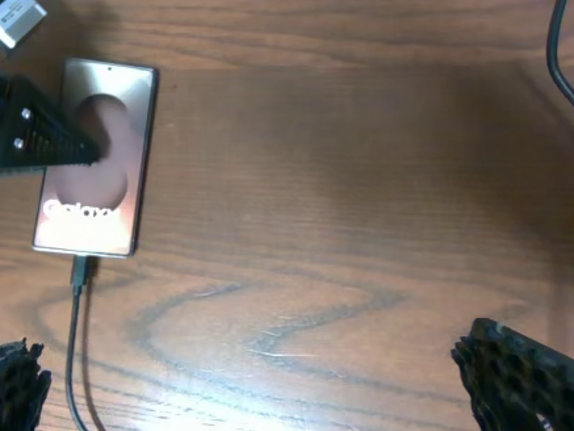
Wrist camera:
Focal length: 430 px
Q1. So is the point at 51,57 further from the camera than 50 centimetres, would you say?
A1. nope

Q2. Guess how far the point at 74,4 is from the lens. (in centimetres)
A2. 38.4 centimetres

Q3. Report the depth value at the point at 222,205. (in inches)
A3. 13.1 inches

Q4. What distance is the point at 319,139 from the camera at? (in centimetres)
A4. 34.2 centimetres

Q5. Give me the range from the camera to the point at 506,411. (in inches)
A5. 3.5 inches

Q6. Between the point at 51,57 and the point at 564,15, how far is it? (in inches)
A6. 17.0 inches

